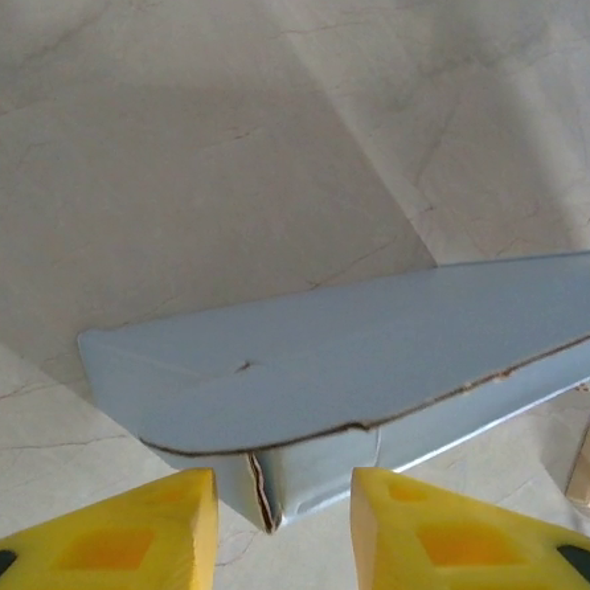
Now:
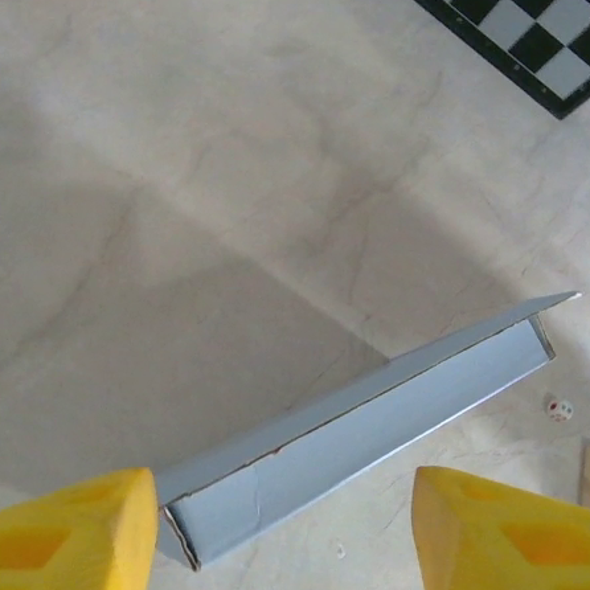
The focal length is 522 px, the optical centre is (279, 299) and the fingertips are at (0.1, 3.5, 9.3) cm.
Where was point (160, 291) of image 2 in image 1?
[199, 77]
